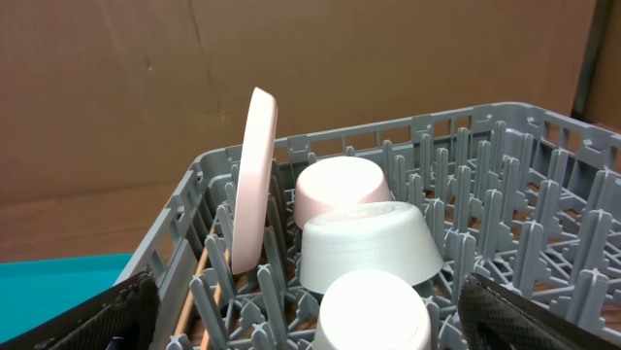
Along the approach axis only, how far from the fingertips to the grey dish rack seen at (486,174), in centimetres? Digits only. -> 31.0
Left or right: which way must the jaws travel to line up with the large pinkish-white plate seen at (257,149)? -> left
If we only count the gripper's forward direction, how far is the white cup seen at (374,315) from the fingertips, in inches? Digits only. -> 1.7
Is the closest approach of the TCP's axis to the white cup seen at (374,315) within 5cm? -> no
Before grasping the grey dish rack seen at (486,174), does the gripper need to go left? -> no
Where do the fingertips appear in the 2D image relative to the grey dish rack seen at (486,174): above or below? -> below
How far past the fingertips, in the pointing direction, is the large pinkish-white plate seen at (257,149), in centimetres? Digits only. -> 16.2
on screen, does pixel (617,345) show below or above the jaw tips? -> below
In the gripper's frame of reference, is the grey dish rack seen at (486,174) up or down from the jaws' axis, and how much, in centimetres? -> 10.3 down
